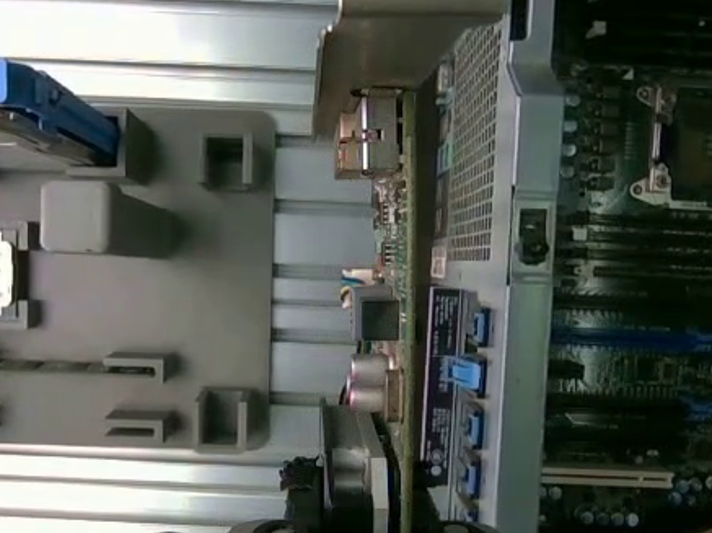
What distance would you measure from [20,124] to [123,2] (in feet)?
0.57

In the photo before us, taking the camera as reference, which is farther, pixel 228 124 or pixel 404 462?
pixel 228 124

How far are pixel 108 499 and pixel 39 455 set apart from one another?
0.169 ft

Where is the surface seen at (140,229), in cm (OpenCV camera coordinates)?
(-10.5, -1.8, 30.7)

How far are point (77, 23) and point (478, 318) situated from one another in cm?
30.7

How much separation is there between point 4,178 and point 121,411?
0.16 m

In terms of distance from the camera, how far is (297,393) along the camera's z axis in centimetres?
39.9

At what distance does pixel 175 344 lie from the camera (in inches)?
15.30

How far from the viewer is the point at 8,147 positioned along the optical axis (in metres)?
0.29

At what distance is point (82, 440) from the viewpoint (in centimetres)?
38.4

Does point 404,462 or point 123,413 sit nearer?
point 404,462

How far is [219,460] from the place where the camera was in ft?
1.30

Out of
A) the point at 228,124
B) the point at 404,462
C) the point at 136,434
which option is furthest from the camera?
the point at 228,124

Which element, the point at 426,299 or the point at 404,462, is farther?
the point at 426,299

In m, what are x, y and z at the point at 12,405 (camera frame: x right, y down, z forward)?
(-0.213, 0.086, 0.381)

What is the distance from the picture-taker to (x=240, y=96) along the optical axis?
1.296 ft

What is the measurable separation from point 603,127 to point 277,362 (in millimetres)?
238

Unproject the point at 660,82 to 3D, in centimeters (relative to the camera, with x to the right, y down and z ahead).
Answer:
(17.7, -10.7, 38.7)

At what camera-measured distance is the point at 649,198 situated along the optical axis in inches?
15.28

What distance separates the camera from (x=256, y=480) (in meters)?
0.40

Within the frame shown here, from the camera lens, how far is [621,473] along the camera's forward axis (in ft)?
1.24

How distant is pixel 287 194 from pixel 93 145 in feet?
0.39

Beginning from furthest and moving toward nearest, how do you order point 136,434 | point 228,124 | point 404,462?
point 228,124 > point 136,434 > point 404,462
